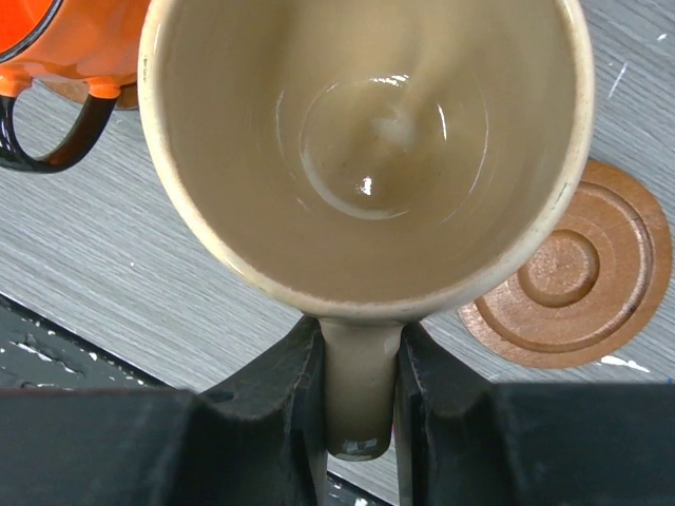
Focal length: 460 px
### Need depth of the bare rimmed orange-brown wooden coaster at pixel <567, 263> from the camera. Roughly is fine.
About 0.22 m

### Measure the straight-line distance from the bare rimmed orange-brown wooden coaster at pixel <567, 263> to the spot at pixel <666, 115>. Roughly is fine.
About 0.08 m

### In this photo, does the spot at pixel <596, 323> lie less than 0.1 m from the point the shot was taken from?
No

